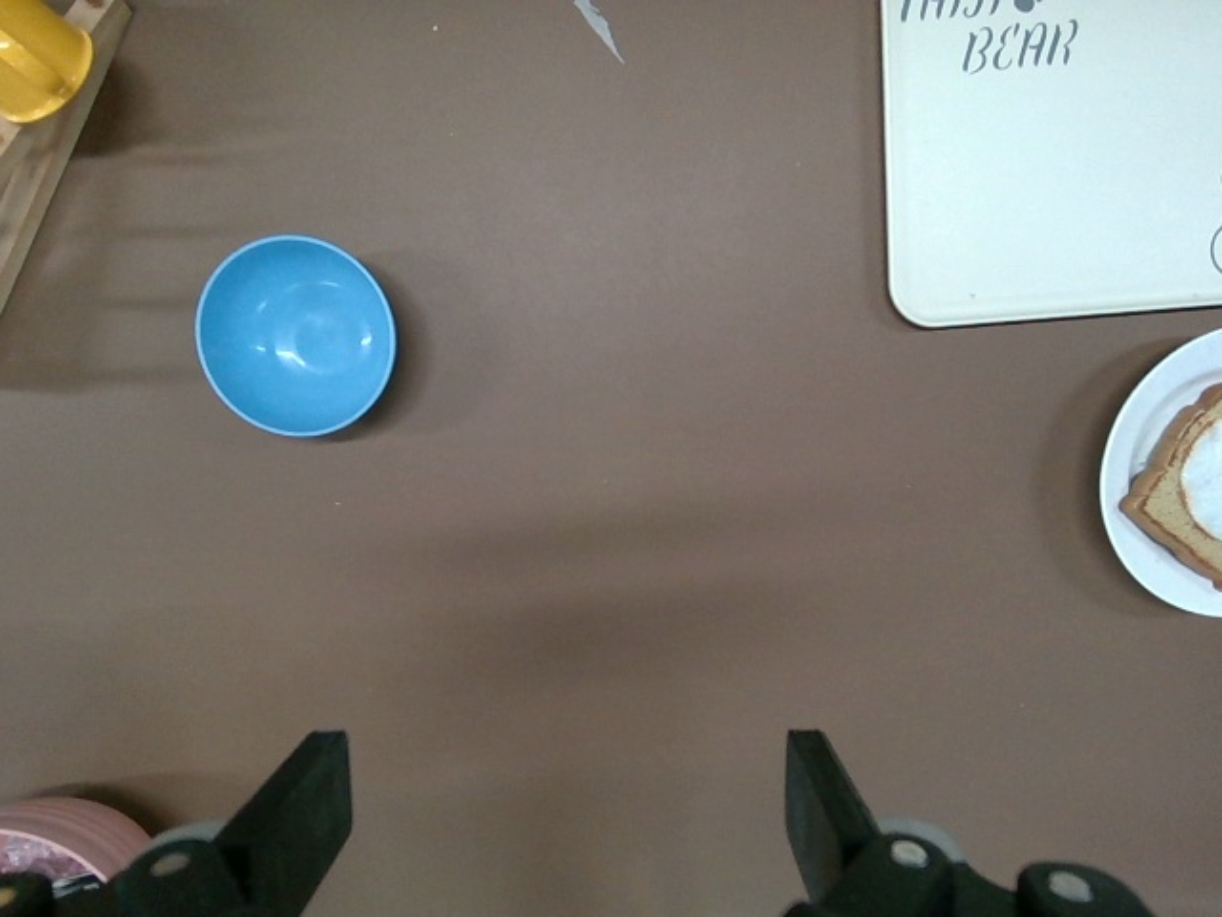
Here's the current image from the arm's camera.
Taking the plate located at 1190,371 as reference, the bowl located at 294,323 appears on the left side in the photo.
Carrying the bread located at 1173,501 to the bowl located at 294,323 means a horizontal move to the left in the frame.
In image terms, the vertical direction the bread located at 1173,501 must move to reach the bowl located at 294,323 is up.
